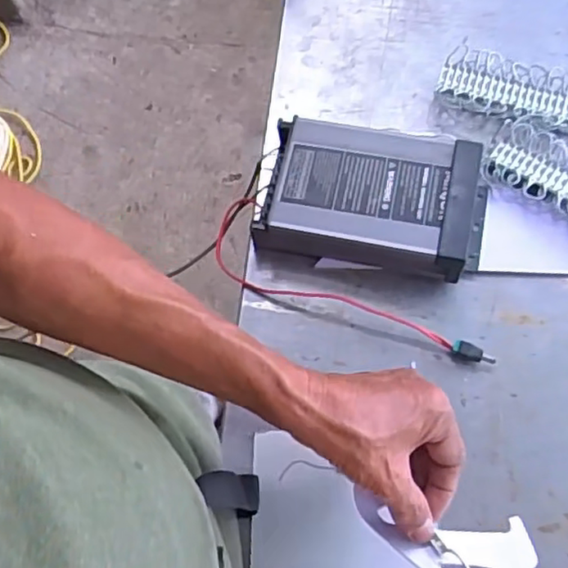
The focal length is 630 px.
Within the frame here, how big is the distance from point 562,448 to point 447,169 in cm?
23.8

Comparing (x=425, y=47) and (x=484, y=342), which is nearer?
(x=484, y=342)

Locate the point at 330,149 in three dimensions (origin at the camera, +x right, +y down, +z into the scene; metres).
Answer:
(0.039, -0.114, 0.530)

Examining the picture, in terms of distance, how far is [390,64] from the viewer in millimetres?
613

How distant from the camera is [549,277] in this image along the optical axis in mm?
529

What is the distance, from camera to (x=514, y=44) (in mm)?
602

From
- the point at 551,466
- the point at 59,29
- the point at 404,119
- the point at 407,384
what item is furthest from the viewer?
the point at 59,29

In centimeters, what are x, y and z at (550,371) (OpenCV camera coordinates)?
(21.5, 7.0, 50.3)

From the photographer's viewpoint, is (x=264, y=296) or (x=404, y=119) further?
(x=404, y=119)

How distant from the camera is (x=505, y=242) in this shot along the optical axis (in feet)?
1.774

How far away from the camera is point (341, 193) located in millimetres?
514

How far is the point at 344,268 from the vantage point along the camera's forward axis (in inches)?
21.39

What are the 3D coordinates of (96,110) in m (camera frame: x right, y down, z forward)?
(-0.450, -0.417, 1.516)

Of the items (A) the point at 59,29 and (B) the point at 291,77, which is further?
(A) the point at 59,29

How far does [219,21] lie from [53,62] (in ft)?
1.392

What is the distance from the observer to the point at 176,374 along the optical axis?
381mm

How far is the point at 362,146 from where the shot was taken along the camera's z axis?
20.77 inches

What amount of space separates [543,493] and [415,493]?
0.152m

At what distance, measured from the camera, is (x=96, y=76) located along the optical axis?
1.542 metres

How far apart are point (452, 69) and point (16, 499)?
0.519 m

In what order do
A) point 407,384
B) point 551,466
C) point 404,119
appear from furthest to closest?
1. point 404,119
2. point 551,466
3. point 407,384

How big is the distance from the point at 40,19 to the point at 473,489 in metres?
1.573

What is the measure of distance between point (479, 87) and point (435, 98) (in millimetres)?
42
